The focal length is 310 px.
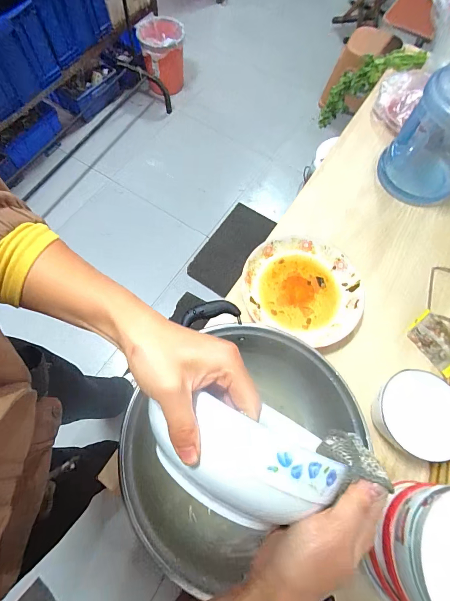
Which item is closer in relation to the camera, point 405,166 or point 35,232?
point 35,232

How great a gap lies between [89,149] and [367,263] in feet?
5.064

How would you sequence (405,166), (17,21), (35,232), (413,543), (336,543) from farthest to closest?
(17,21), (405,166), (413,543), (35,232), (336,543)

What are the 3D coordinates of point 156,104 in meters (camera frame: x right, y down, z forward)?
(-0.385, -1.093, 1.679)

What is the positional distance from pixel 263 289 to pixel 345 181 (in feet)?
0.999

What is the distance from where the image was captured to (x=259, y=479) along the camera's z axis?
0.207 m

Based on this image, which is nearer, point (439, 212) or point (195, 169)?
point (439, 212)

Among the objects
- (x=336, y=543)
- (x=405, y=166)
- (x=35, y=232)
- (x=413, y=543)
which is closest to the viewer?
(x=336, y=543)

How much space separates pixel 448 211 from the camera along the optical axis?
644 millimetres

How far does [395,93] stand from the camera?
72.9 cm

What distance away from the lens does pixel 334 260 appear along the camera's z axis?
56.4 cm

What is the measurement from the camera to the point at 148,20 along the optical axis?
1.571 metres

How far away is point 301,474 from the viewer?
0.687ft

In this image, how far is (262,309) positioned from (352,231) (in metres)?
0.242

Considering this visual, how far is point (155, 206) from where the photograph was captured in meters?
1.502

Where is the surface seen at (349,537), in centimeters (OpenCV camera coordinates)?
(8.1, 15.4, 21.3)

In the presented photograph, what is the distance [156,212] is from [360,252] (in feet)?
3.705

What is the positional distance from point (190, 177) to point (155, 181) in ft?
0.609

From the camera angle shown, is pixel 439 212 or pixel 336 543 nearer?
pixel 336 543

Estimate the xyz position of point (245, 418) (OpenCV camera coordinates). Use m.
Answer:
(0.013, 0.077, 0.208)

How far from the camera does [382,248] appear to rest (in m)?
0.597

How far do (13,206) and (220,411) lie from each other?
0.776 feet

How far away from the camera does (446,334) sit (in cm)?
54.4
